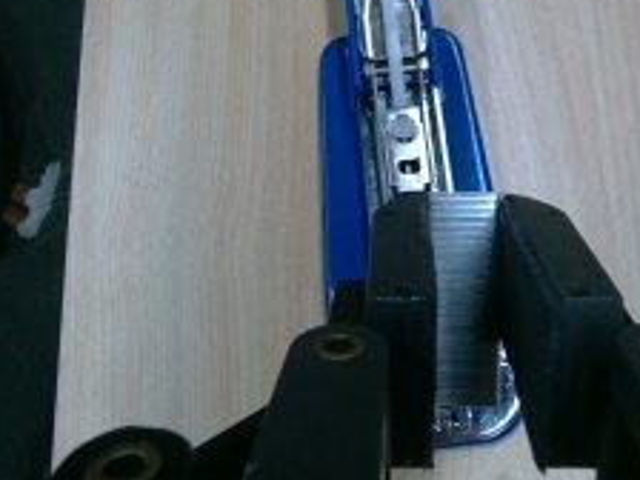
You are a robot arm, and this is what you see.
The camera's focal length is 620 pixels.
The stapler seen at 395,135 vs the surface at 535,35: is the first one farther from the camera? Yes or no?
No

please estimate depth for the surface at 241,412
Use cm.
19.6 cm

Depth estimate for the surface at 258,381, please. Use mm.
197 mm

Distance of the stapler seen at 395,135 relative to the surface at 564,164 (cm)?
6.5 cm

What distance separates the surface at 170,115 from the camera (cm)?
22.0 cm

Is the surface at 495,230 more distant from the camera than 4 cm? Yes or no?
Yes

